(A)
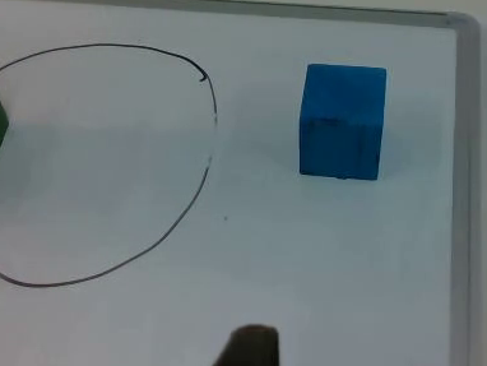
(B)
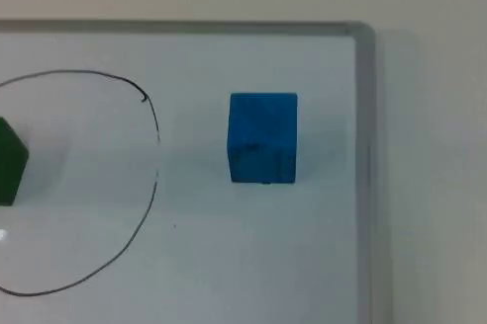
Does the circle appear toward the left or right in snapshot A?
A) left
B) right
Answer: A
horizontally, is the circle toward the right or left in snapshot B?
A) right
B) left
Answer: B
